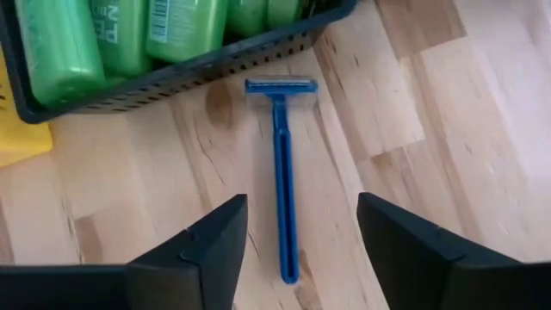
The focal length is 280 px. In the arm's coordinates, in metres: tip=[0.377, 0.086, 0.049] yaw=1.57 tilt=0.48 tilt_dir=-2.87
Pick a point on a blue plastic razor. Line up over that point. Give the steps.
Blue plastic razor: at (282, 172)
Going straight down, the gripper lands at: (312, 197)
Error right in the image ≈ -0.017 m
Error up in the image ≈ 0.014 m
Image right, in the arm's axes = (cos(yaw), sin(yaw)) = (cos(1.57), sin(1.57)) = (0.001, 1.000)
Image up, in the arm's axes = (-sin(yaw), cos(yaw)) = (-1.000, 0.001)
Move = error right * image right + error up * image up = -0.017 * (0.001, 1.000) + 0.014 * (-1.000, 0.001) = (-0.014, -0.017) m
New position = tip + move = (0.377, 0.086) + (-0.014, -0.017) = (0.363, 0.069) m
Length of the move = sqrt((-0.014)^2 + (-0.017)^2) = 0.022 m
Lined up before moving (within 0.02 m)? 0.022 >= 0.02, so no
